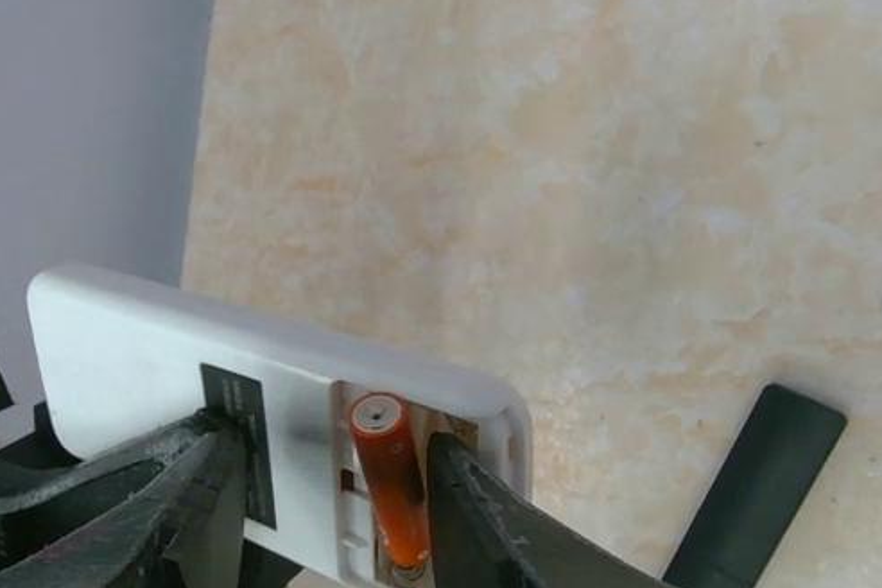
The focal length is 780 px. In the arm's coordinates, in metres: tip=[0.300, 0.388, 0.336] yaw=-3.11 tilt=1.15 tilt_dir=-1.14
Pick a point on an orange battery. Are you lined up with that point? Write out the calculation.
Orange battery: pixel (380, 413)
Spot straight below the gripper: (331, 445)
Error right in the image ≈ 0.018 m
Error up in the image ≈ 0.005 m
Image right, in the arm's axes = (cos(yaw), sin(yaw)) = (cos(-3.11), sin(-3.11)) = (-1.000, -0.032)
Image up, in the arm's axes = (-sin(yaw), cos(yaw)) = (0.032, -1.000)
Move = error right × image right + error up × image up = 0.018 × (-1.000, -0.032) + 0.005 × (0.032, -1.000) = (-0.018, -0.006) m
New position = tip + move = (0.300, 0.388) + (-0.018, -0.006) = (0.282, 0.382) m
Length of the move = √((-0.018)² + (-0.006)²) = 0.019 m
Lined up (within 0.02 m)? 0.019 < 0.02, so yes
